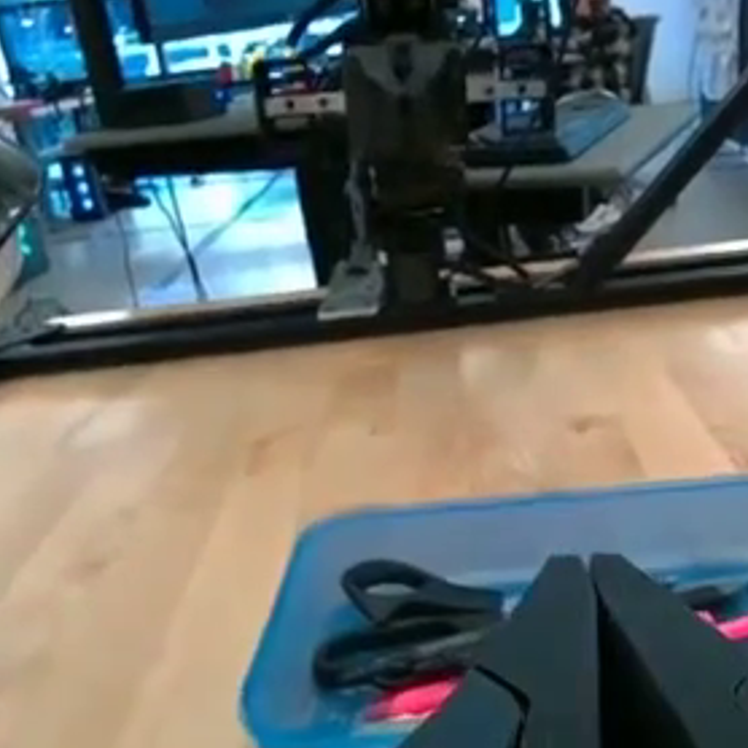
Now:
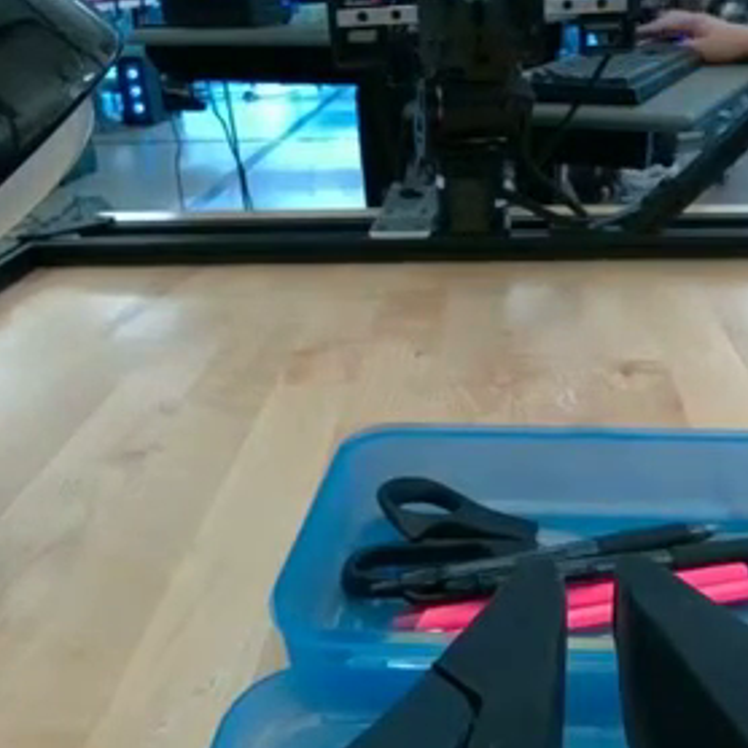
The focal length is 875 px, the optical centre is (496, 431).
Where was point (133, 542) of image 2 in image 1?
[101, 656]
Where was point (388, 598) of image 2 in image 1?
[360, 686]
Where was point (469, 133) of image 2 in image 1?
[407, 207]
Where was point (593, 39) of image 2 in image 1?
[518, 106]
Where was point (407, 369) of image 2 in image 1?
[365, 449]
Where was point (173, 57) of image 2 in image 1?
[112, 158]
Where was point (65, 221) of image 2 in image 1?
[15, 333]
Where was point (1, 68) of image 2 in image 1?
out of view
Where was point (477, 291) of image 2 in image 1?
[428, 362]
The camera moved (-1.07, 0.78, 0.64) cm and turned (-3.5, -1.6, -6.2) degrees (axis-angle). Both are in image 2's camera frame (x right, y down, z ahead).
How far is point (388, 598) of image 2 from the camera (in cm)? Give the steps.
Same point in image 1: (360, 686)
Lens distortion: small
With the camera's turn undone = (360, 686) rotated by (3.5, 1.6, 6.2) degrees = (363, 614)
Shift in x = 363 − 388 = -25 px
Pixels from centre = 363 − 496 = -133 px
Depth = (focal length × move right − pixels from centre × move ahead) ÷ shift = (875 × (-1.07) − (-133) × 0.64) ÷ (-25) = (-936.25 − (-85.12)) ÷ (-25) = -851.13 ÷ (-25) = 34.0 cm
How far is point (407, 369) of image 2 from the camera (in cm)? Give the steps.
Same point in image 1: (365, 449)
Lens distortion: small
With the camera's turn undone = (365, 449) rotated by (3.5, 1.6, 6.2) degrees = (391, 383)
Shift in x = 391 − 407 = -16 px
Pixels from centre = 391 − 496 = -105 px
Depth = (focal length × move right − pixels from centre × move ahead) ÷ shift = (875 × (-1.07) − (-105) × 0.64) ÷ (-16) = (-936.25 − (-67.2)) ÷ (-16) = -869.05 ÷ (-16) = 54.3 cm
